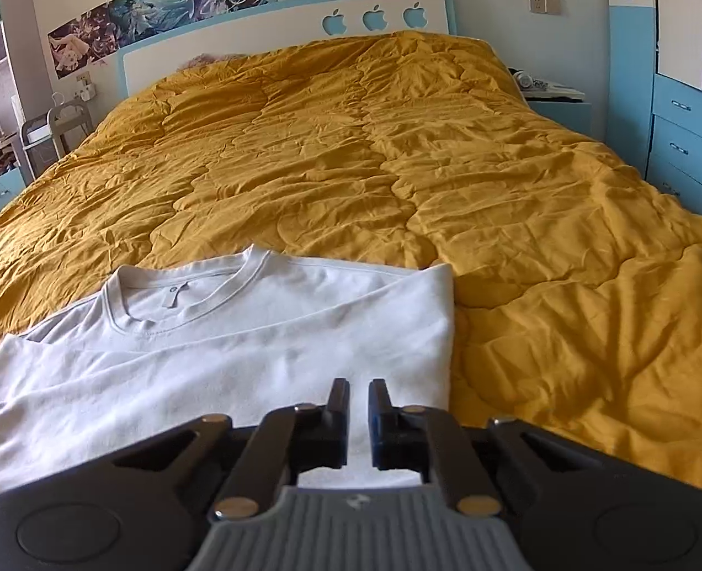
Query: Determine the distance from the quilt at column 531, row 195 to the nightstand at column 557, row 100. Answer in cm. Tell me briefly.
Result: Around 114.9 centimetres.
Query: Determine the distance from the surface at column 652, row 23 to the surface at column 515, row 38. Answer in cm. Tell me briefly.
Result: Around 65.9 centimetres.
Query: Determine the distance from the surface at column 232, row 224 to the surface at column 332, row 130. Answer in cm. Tell me briefly.
Result: Around 53.5 centimetres.
Query: Determine the distance from the surface at column 659, row 53 to the surface at column 134, row 423. Answer in cm. Tell me briefly.
Result: Around 195.2 centimetres.
Query: Could you estimate how far the quilt at column 531, row 195 is from the camera? Answer in cm. Tell me briefly.
Result: Around 48.5 centimetres.
Query: At what distance from the camera does the nightstand at column 557, row 100 appear? Answer in cm. Answer in a sentence.
Result: It's about 131.0 centimetres away.
Query: depth of the surface at column 515, row 38
Answer in cm. Tell me briefly.
Result: 153.3 centimetres, roughly.
